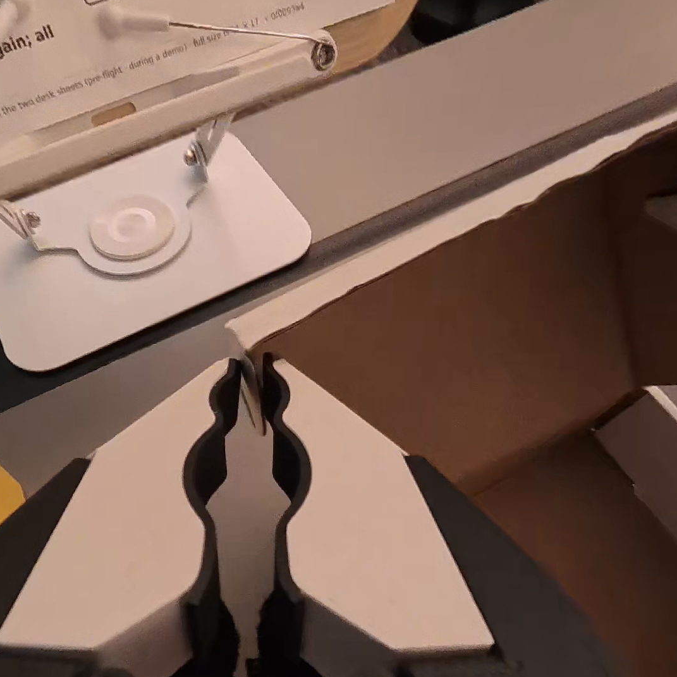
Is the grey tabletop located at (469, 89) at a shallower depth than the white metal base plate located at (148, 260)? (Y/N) N
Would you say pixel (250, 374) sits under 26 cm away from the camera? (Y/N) Y
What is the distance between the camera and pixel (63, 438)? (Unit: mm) 276
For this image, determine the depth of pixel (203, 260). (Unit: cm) 35.8
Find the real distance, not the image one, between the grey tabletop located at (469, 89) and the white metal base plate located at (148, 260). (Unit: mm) 315
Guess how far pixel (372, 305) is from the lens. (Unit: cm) 17.5
